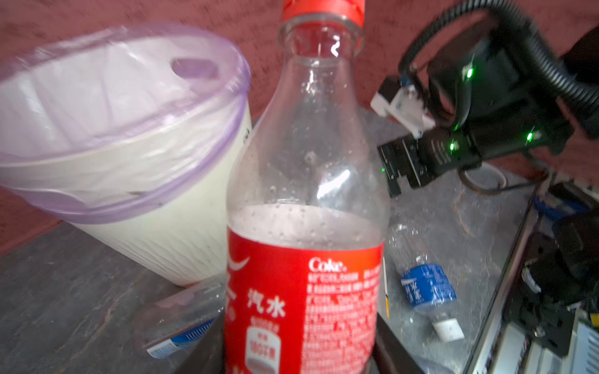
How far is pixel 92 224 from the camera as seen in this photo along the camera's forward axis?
0.198m

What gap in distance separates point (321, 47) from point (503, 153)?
24.4cm

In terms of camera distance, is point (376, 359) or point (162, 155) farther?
point (162, 155)

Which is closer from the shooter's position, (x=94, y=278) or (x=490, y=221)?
(x=94, y=278)

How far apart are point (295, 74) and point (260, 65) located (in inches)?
26.59

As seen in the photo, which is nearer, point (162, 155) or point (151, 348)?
point (162, 155)

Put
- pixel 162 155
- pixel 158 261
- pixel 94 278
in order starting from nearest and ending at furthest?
pixel 162 155
pixel 158 261
pixel 94 278

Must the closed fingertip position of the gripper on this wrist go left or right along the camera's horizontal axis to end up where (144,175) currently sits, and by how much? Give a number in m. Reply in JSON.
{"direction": "left", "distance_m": 0.123}

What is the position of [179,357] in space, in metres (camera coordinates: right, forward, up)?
(-0.174, 0.312, -0.239)

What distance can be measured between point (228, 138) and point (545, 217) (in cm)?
62.3

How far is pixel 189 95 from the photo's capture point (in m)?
0.361

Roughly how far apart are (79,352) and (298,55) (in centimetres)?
50.3

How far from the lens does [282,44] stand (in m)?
0.077

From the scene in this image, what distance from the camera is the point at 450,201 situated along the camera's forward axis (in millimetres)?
466

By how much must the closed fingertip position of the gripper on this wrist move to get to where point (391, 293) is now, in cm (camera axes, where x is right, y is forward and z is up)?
(16.0, 26.2, -12.0)

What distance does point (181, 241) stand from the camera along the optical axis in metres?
0.248

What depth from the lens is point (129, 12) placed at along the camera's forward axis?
40.5 cm

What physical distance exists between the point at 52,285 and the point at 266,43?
721mm

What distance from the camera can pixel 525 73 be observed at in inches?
6.76

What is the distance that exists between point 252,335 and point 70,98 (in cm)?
39.5

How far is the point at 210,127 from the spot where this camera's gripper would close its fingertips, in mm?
157

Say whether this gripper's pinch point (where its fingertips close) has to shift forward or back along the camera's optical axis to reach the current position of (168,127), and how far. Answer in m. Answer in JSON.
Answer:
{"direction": "forward", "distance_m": 0.067}

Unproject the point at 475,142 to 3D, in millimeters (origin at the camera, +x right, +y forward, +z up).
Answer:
(187, 220, 42)

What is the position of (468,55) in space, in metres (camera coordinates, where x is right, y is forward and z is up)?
(0.142, 0.174, 0.101)

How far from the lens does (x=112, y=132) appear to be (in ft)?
0.485

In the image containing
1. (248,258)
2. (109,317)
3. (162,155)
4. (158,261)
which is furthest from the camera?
(109,317)

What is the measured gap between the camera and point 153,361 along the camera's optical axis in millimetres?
310
